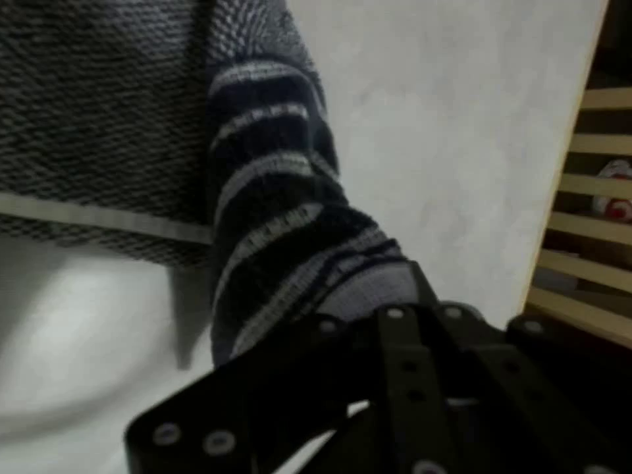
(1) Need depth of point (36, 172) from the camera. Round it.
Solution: 0.16m from the camera.
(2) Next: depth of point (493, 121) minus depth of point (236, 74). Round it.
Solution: Close to 0.13m.
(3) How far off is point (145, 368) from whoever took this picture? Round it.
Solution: Roughly 0.22m.
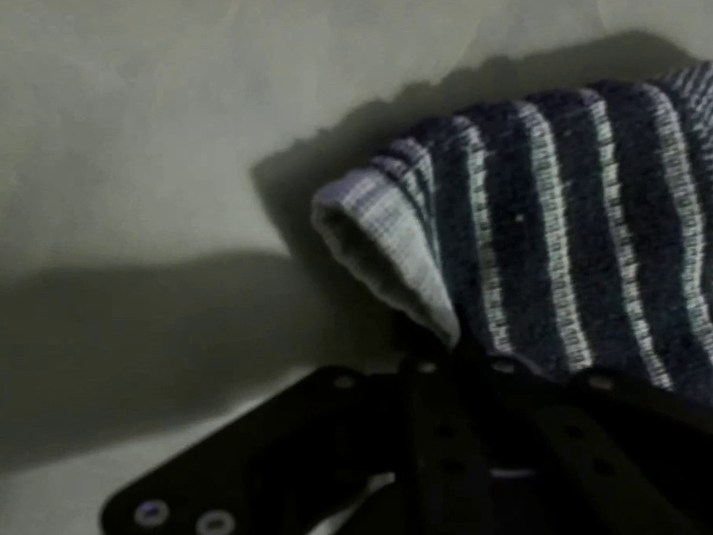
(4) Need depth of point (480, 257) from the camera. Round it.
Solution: 0.16m from the camera.
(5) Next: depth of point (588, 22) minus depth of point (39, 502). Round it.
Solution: Close to 0.08m.
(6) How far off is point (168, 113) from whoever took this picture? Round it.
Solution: Roughly 0.13m.
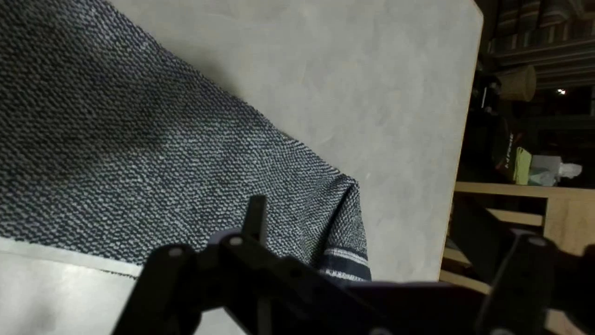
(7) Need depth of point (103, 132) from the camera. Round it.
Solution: 0.20m from the camera.
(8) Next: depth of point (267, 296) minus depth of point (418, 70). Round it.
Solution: Close to -0.38m.
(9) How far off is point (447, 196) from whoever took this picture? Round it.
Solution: Roughly 0.56m.
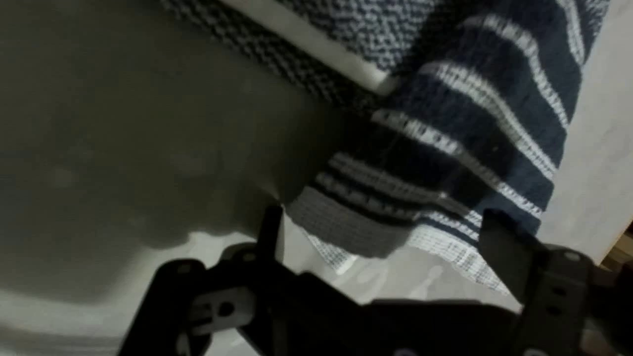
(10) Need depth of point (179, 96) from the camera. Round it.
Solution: 0.12m from the camera.
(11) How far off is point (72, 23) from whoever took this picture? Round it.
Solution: Roughly 0.10m.
